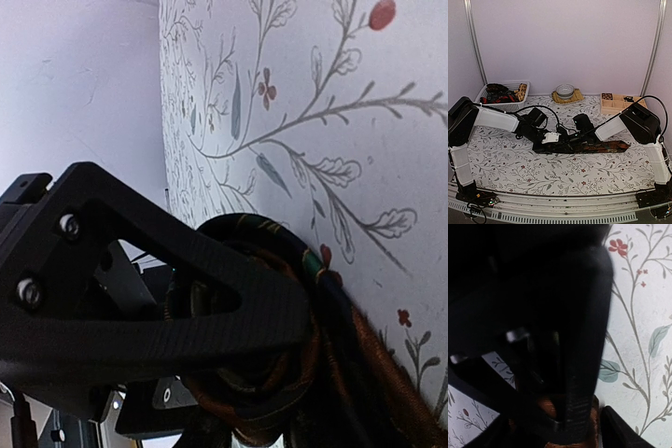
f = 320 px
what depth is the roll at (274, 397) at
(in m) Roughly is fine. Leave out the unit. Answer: 0.07
